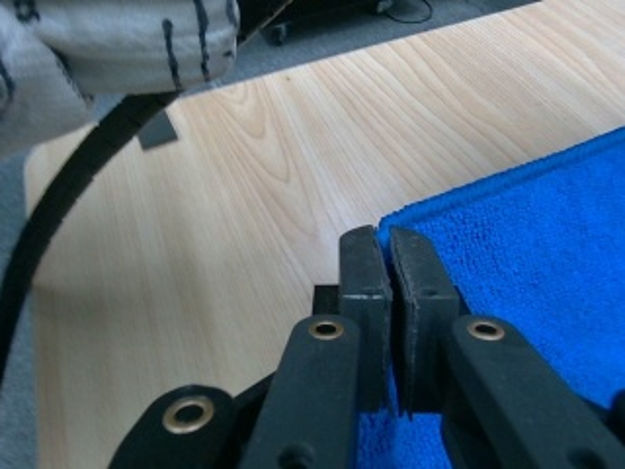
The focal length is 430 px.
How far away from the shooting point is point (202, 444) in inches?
2.05

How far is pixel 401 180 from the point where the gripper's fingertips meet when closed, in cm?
12.2

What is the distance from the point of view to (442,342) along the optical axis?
7.3 cm

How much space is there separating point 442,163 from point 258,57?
4.368 feet

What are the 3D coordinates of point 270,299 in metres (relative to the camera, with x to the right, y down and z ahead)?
(-0.018, 0.029, 0.188)

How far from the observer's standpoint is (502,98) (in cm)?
26.0

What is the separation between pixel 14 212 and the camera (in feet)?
3.425

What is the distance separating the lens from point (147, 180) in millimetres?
236

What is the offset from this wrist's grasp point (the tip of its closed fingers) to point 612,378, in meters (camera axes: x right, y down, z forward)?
(0.091, 0.046, 0.033)

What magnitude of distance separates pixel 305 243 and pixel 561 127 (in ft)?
0.555

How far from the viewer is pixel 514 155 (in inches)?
9.05

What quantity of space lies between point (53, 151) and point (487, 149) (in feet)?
0.811

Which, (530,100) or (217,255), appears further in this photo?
(530,100)

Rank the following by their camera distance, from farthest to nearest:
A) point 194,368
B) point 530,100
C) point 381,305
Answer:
1. point 530,100
2. point 194,368
3. point 381,305

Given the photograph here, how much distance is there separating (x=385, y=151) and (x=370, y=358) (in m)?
0.178

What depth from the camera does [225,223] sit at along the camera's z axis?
215 mm

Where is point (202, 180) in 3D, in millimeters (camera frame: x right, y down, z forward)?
(-59, -29, 234)

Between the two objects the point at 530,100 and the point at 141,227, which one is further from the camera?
the point at 530,100

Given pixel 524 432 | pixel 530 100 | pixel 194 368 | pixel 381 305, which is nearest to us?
pixel 524 432

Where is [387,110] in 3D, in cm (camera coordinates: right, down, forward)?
(4.7, -7.7, 26.0)

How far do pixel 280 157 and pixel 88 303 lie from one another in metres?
0.119

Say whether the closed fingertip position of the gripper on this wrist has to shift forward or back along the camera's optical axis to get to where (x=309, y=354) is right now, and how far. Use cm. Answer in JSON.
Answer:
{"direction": "back", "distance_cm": 4.7}

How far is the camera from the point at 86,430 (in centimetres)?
16.2

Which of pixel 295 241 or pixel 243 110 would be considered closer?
pixel 295 241

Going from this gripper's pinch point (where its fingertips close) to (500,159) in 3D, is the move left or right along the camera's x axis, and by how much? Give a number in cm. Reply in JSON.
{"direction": "right", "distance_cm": 8.8}

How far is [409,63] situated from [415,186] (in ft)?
0.381

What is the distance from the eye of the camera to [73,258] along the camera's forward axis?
20.9cm
